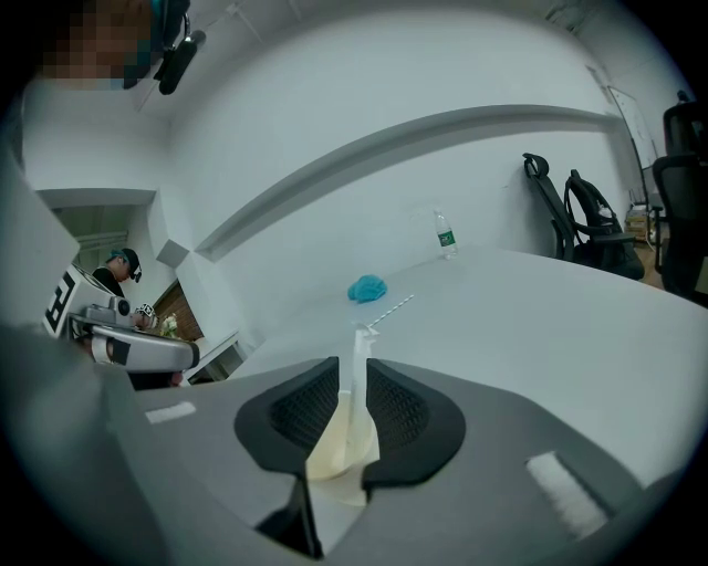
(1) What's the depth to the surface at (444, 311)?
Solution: 14 inches
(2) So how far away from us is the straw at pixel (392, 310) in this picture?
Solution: 18 inches
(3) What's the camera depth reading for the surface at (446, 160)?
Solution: 32 inches
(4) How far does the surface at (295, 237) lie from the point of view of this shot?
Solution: 41 inches
